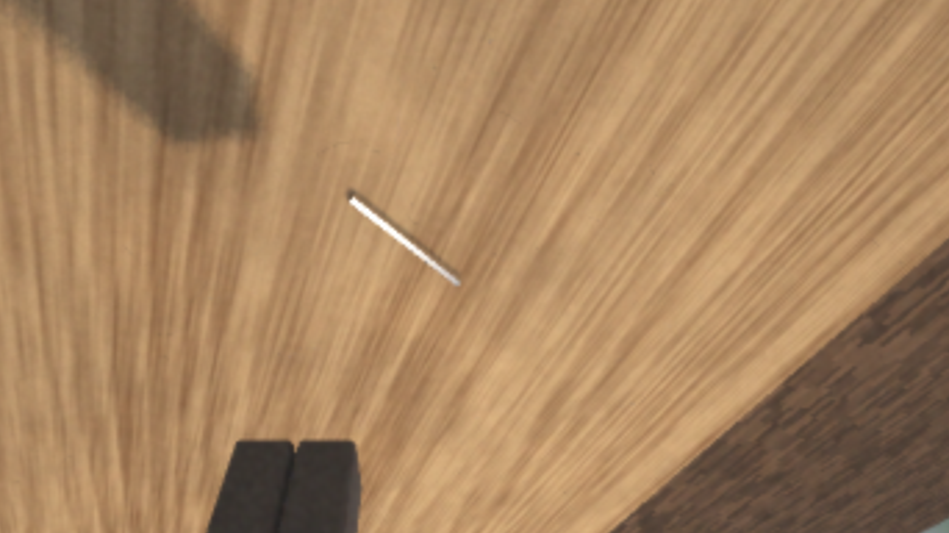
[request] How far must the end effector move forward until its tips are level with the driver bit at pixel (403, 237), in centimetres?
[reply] The driver bit at pixel (403, 237) is 10.1 cm ahead.
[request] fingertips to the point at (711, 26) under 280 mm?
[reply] Yes
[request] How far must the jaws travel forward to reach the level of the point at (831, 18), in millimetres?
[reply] 128 mm along the approach axis.
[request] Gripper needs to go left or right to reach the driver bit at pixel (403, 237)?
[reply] Right!
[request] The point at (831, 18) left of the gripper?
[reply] No
